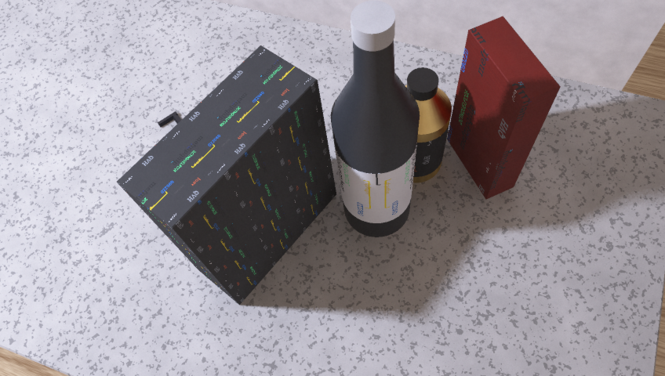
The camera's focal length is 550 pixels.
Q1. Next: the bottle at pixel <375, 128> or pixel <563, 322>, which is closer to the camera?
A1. The bottle at pixel <375, 128> sits closer.

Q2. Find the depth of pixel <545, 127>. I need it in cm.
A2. About 66.5 centimetres.

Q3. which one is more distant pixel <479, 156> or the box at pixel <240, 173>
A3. Pixel <479, 156> lies farther out.

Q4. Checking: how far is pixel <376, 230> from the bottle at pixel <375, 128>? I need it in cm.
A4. The distance is about 18.9 centimetres.

